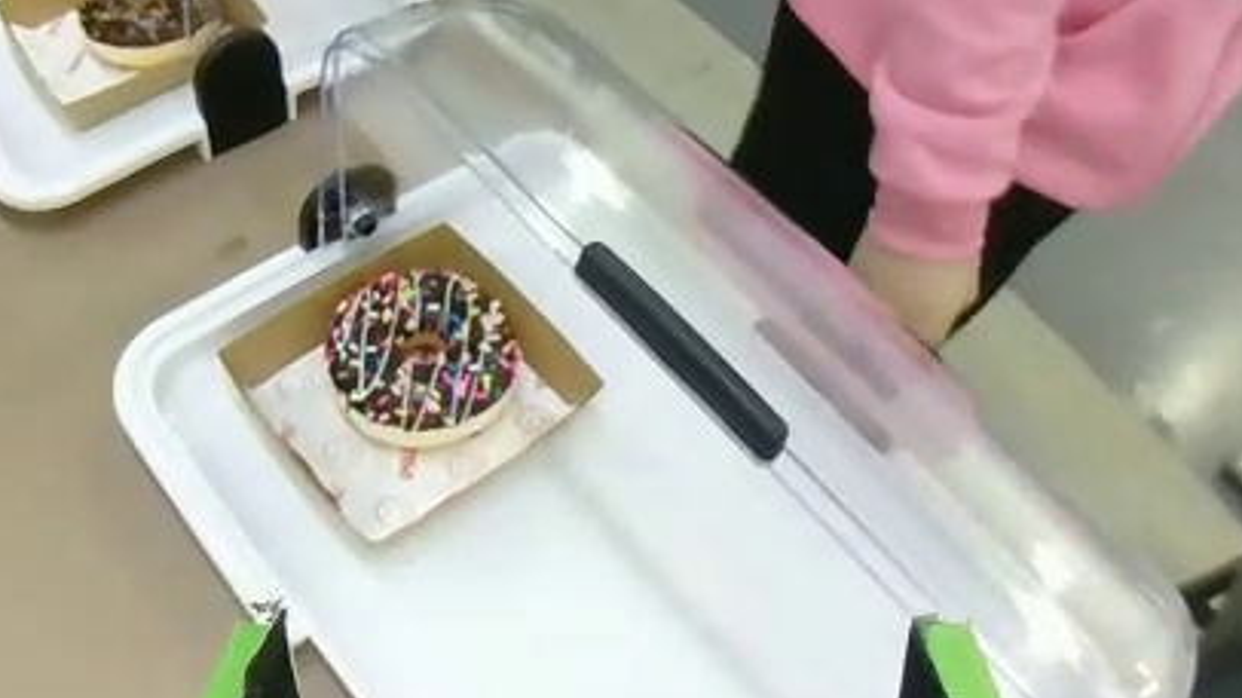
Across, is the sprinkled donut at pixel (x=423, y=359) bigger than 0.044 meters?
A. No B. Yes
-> B
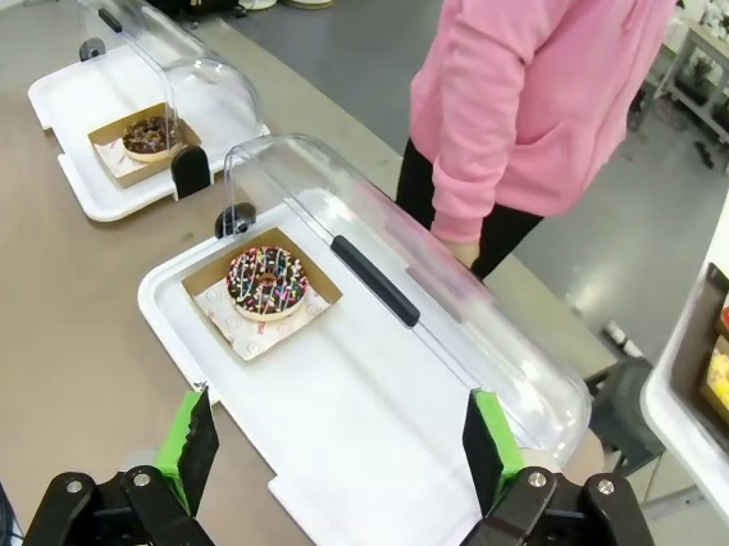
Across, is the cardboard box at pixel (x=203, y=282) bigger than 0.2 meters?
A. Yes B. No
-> B
